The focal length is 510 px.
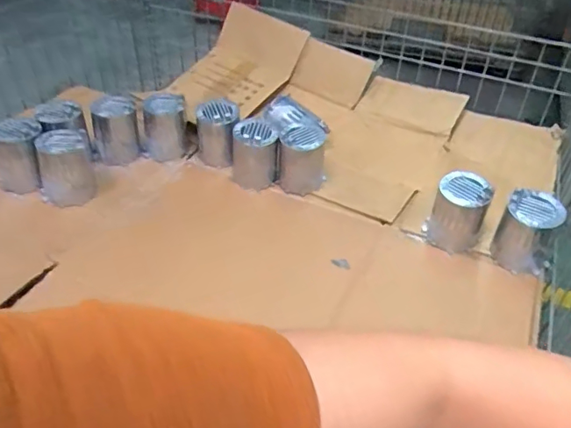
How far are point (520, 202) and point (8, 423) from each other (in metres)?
0.805

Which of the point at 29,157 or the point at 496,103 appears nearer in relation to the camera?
the point at 29,157

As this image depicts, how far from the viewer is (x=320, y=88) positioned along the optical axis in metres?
1.269

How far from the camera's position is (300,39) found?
1.334m

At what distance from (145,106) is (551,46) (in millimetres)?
849

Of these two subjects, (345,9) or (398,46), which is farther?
(345,9)

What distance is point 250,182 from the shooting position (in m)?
1.063

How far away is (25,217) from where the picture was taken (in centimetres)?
99.7

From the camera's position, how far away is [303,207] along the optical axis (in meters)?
1.003

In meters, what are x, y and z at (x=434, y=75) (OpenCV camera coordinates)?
(0.347, -0.322, 1.192)

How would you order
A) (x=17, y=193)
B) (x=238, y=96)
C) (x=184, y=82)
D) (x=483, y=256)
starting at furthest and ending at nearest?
1. (x=184, y=82)
2. (x=238, y=96)
3. (x=17, y=193)
4. (x=483, y=256)

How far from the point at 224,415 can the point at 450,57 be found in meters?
1.102

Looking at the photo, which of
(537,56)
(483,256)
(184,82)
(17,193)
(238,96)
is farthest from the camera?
(184,82)

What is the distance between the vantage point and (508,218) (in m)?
0.833

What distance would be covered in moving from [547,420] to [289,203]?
74.5 cm

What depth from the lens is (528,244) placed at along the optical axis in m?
0.804

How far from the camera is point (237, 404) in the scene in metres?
0.219

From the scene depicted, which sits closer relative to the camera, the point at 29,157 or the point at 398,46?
the point at 29,157

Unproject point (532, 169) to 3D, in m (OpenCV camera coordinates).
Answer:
(0.547, -0.098, 1.132)

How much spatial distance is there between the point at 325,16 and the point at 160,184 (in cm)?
66.0

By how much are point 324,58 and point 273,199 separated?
418 millimetres

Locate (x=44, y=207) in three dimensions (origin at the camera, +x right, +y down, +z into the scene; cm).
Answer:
(-46.8, -1.3, 99.4)

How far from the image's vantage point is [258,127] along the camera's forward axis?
0.994 m
